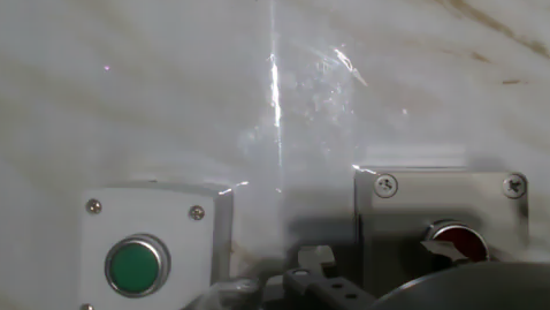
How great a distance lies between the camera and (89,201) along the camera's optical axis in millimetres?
264

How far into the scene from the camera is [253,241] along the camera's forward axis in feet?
1.109

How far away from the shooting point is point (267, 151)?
33.8 centimetres

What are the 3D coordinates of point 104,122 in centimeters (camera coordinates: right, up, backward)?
(-11.2, 2.1, -34.3)

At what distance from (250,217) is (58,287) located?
13.2 cm

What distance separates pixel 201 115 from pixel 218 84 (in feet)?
0.075

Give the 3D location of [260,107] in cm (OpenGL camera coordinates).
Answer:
(-0.9, 3.1, -33.8)

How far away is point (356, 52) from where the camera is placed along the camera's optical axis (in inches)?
13.20

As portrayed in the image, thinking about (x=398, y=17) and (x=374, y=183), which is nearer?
(x=374, y=183)

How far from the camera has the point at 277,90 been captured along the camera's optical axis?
33.8 cm

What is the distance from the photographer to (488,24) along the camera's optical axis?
0.331 m

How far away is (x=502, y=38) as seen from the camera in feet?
1.084

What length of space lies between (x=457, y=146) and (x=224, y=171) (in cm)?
15.0

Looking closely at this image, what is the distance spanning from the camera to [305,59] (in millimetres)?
337

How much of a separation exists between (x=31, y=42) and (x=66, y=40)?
23mm

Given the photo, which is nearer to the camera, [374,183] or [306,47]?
[374,183]

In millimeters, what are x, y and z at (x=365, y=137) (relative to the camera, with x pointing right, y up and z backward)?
(58, 11, -335)

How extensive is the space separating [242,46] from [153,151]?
0.090 m

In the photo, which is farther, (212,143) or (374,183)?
(212,143)

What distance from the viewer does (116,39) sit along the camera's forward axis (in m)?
0.343

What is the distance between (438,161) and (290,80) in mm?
109
